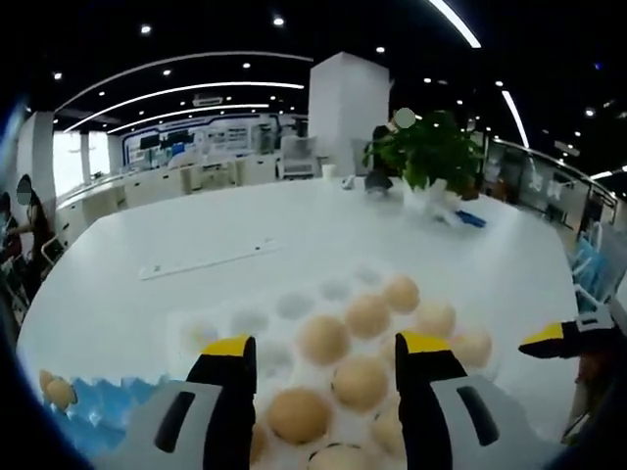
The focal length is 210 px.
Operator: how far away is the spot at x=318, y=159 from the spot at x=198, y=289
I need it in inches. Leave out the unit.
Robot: 114.5
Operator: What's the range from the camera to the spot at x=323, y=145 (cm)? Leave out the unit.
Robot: 327.8
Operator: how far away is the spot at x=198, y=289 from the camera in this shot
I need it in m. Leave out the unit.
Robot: 0.265
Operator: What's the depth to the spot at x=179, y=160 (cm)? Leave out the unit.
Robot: 205.1
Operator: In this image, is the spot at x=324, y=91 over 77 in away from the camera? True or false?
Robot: true
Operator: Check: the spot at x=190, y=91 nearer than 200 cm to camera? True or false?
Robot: false
